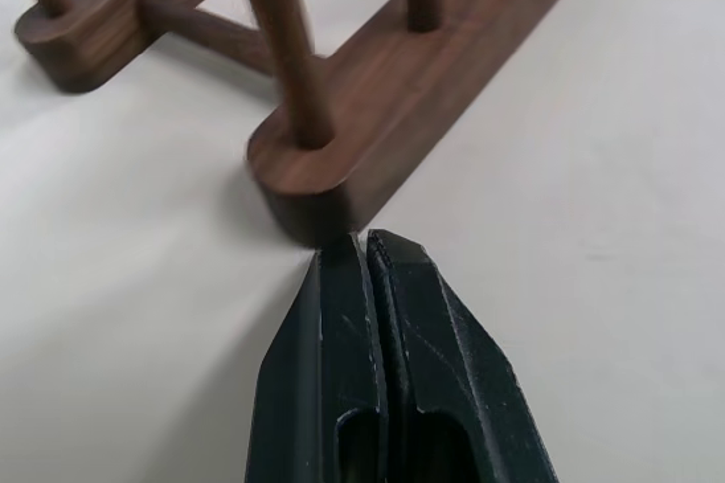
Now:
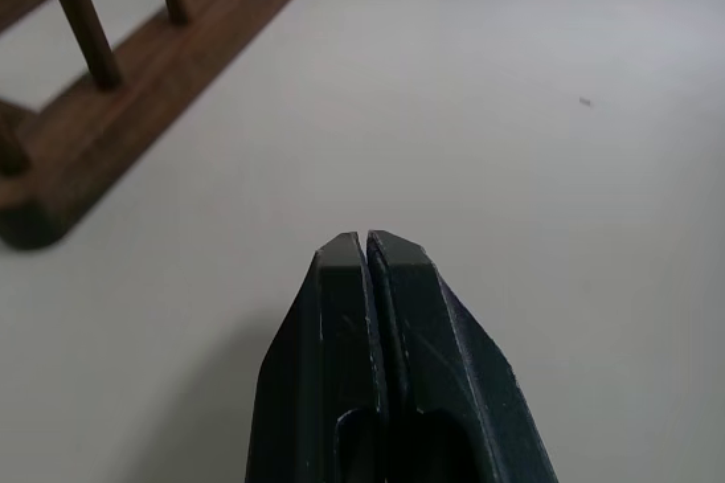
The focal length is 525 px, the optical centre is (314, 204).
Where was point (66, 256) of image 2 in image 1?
hidden
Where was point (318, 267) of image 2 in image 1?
on the gripper
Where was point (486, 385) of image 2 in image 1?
on the gripper
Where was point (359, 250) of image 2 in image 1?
on the gripper
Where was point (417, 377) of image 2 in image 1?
on the gripper
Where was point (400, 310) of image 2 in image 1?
on the gripper
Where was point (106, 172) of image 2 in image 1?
[417, 148]
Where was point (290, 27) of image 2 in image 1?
out of view
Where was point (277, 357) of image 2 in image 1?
on the gripper
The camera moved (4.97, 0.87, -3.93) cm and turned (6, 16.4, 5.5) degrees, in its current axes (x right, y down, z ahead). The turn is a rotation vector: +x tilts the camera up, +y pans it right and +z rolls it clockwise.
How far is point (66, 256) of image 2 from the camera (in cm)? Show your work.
Same point in image 1: hidden, so can't triangulate
Depth by eye ≈ 14.3 cm
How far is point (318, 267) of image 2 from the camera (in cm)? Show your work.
Same point in image 1: it moves with the camera, so can't triangulate
Depth by eye ≈ 7.9 cm
